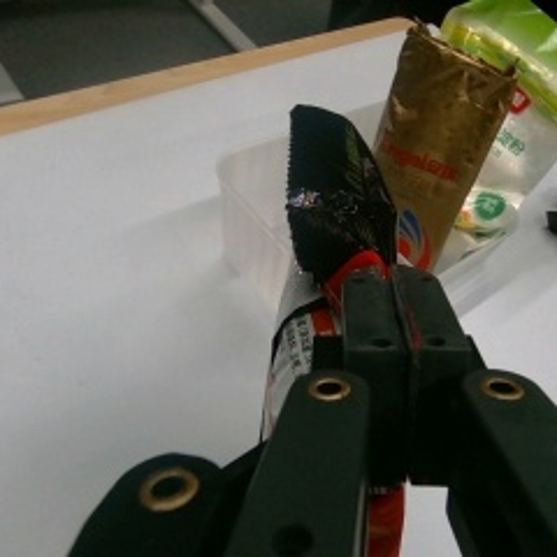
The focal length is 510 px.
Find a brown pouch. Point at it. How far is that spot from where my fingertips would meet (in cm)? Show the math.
Where the fingertips would meet: at (379, 312), depth ≈ 11.4 cm
Brown pouch: at (451, 96), depth ≈ 33.6 cm
Ahead = object depth − fingertip depth = 33.6 − 11.4 = 22.2 cm
Right of the fingertips ≈ 6.7 cm
Down from the fingertips ≈ -13.0 cm
Straight-line distance = √(ahead² + right² + down²) = √(22.2² + 6.7² + (-13.0)²) = 26.6 cm
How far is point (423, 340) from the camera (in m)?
0.082
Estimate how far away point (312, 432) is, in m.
0.062
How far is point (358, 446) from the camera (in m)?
0.060
